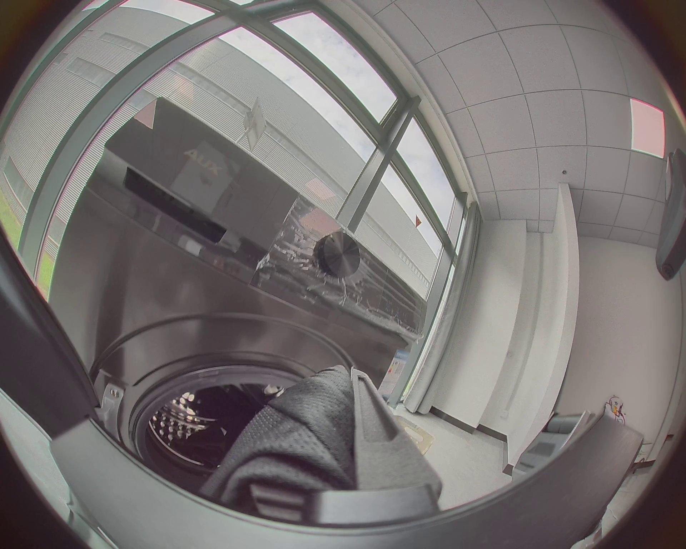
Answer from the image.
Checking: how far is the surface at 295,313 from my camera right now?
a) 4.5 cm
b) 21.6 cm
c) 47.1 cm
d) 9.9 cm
b
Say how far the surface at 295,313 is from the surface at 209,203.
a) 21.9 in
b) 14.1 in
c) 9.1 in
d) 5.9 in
d
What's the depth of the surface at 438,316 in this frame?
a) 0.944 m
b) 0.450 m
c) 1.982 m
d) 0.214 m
c
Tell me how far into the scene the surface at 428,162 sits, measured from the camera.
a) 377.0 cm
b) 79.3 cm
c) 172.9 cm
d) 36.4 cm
c
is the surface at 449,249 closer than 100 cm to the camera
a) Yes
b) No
b
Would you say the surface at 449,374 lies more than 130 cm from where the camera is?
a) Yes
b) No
a
